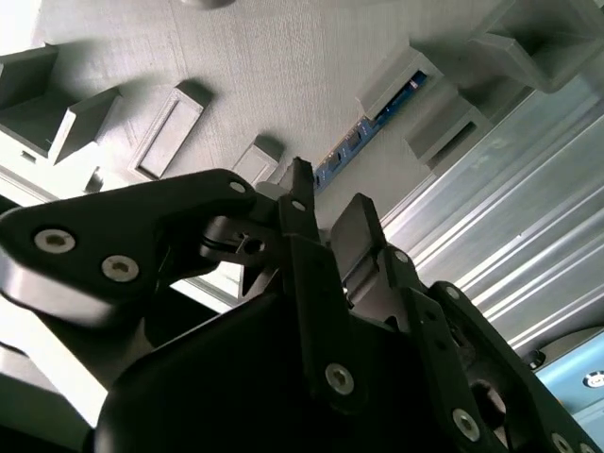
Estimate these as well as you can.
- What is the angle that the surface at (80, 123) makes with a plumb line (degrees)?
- 3 degrees
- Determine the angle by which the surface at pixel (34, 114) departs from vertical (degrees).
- 7 degrees
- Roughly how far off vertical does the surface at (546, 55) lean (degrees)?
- 6 degrees
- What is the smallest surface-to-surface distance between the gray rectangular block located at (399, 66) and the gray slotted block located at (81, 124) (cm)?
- 12.4 cm
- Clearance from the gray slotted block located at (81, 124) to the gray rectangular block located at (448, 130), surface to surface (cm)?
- 15.4 cm
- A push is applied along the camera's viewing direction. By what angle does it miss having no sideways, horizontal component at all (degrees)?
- 33 degrees
